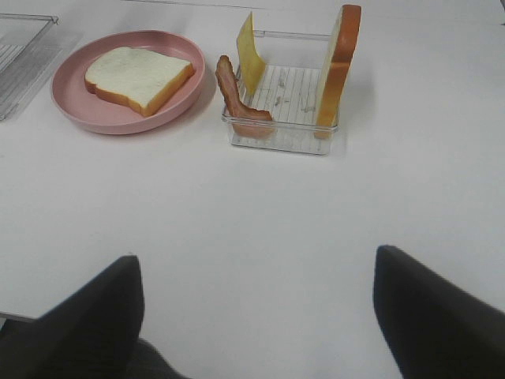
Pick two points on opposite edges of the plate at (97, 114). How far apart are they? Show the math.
Real span ≈ 19.6 cm
Edges: (52, 92), (203, 73)
Apparent span = √((203 - 52)² + (92 - 73)²) = 152 px
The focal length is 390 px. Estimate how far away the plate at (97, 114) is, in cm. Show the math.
Depth = focal length × real span / apparent span = 390 × 19.6 / 152 = 50.3 cm
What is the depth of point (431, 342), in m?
0.089
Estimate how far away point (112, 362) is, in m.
0.096
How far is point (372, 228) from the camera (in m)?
0.403
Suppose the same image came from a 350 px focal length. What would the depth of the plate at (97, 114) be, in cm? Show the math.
Depth = focal length × real span / apparent span = 350 × 19.6 / 152 = 45.1 cm
